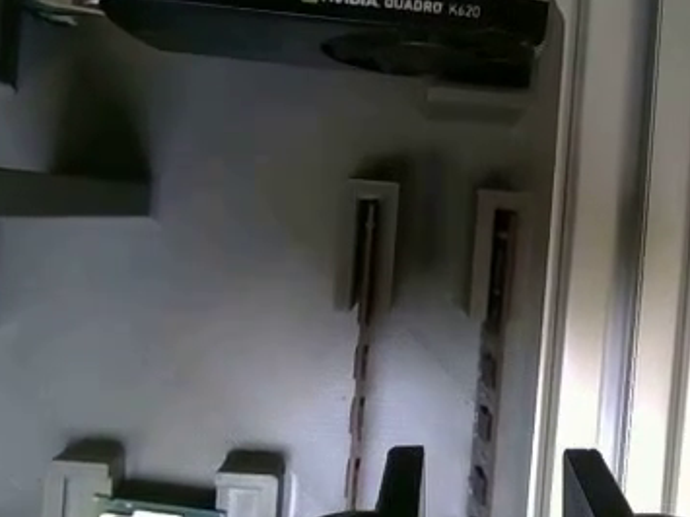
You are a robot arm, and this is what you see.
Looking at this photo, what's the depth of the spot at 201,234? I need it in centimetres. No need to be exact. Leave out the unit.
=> 23
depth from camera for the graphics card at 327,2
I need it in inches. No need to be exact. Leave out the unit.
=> 6
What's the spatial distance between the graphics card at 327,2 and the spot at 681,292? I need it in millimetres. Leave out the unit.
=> 142
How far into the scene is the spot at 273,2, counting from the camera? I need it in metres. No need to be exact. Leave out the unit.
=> 0.15
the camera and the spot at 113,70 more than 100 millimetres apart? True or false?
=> True
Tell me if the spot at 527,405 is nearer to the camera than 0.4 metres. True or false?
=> True
